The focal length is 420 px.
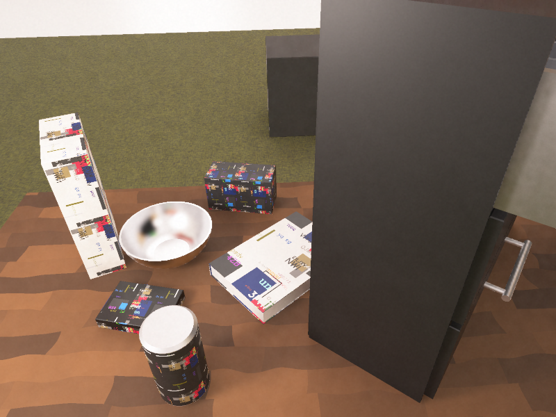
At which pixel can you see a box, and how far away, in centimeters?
(135, 305), 63.2 centimeters

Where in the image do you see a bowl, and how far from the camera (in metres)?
[166, 234], 0.779 metres

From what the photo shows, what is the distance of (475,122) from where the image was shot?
311mm

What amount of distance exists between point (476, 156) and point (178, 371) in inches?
15.09

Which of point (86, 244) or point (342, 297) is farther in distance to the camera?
point (86, 244)

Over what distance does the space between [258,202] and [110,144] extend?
7.194 ft

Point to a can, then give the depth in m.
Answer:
[175,354], 0.462 m

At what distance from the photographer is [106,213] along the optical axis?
64.7 cm

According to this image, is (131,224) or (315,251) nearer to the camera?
(315,251)

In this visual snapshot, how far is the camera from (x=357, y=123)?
1.221ft

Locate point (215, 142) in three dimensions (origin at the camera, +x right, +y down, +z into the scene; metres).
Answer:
(-0.400, -0.427, 2.707)

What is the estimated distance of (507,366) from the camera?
0.564 metres

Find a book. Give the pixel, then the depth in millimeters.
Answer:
(269, 267), 678 millimeters

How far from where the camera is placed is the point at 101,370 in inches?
22.47

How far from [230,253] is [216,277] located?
46 millimetres

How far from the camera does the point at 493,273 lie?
696mm

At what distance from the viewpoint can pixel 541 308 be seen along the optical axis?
0.638m

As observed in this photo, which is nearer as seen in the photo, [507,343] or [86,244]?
[507,343]

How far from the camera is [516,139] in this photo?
0.300m

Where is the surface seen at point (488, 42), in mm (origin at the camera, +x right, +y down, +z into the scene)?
(139, -110, 279)

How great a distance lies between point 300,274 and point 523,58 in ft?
1.507
